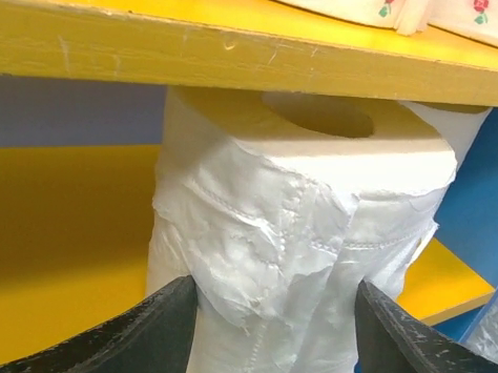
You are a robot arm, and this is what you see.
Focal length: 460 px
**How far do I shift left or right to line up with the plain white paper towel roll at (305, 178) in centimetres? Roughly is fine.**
1cm to the right

